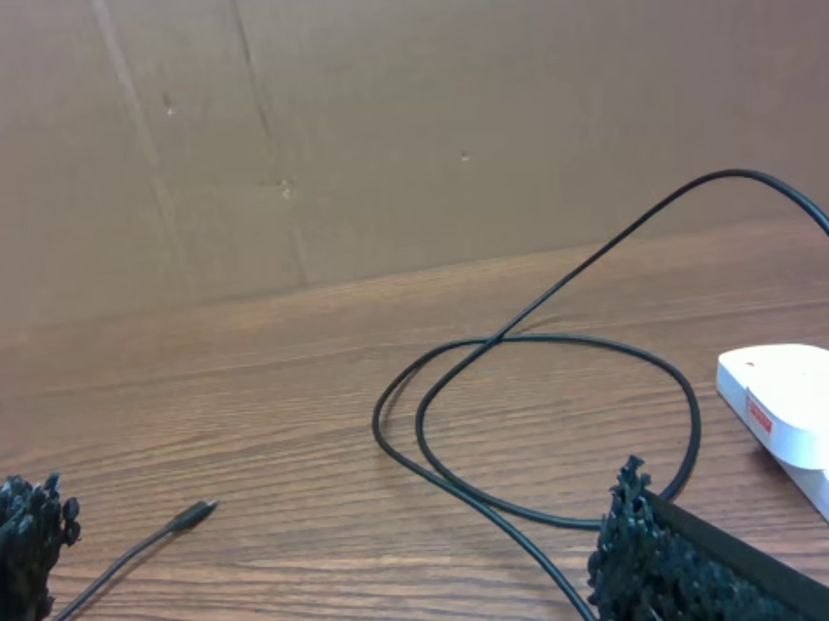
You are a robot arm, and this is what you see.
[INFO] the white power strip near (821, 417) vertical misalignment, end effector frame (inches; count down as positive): 3
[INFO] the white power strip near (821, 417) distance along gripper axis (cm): 14
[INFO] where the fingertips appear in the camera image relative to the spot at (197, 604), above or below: above
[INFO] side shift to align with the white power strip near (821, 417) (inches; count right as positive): 9
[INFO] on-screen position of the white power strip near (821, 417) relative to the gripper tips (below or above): above
